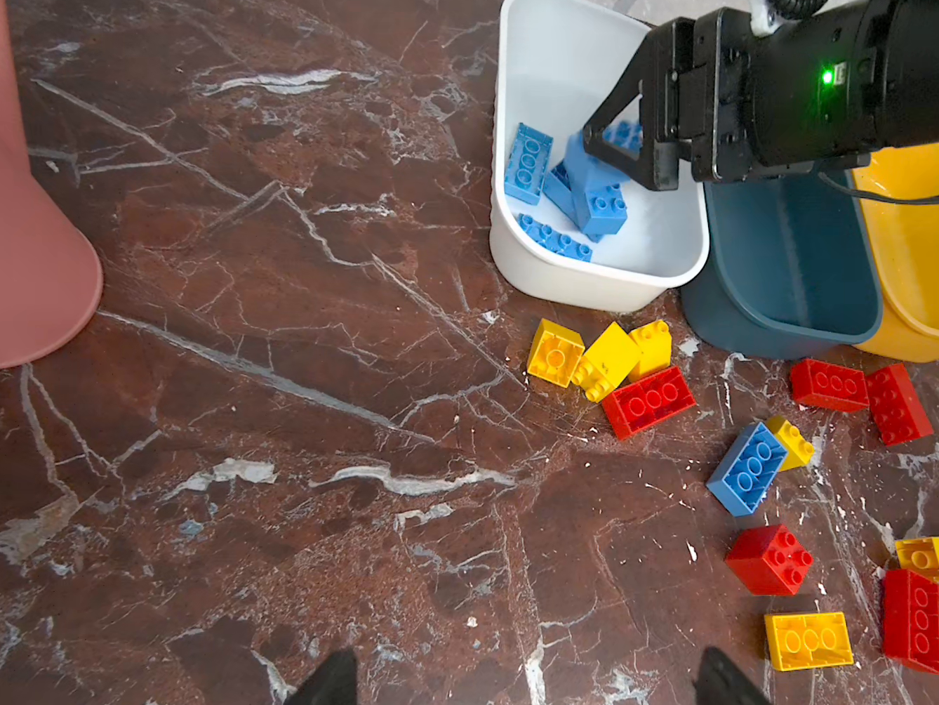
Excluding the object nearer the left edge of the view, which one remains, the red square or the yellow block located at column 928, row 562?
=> The yellow block.
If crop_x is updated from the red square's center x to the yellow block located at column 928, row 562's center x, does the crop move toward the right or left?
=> Right.
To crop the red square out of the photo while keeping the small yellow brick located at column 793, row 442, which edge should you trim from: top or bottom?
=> Bottom.
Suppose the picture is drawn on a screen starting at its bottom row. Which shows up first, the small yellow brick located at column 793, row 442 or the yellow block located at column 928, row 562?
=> The yellow block.
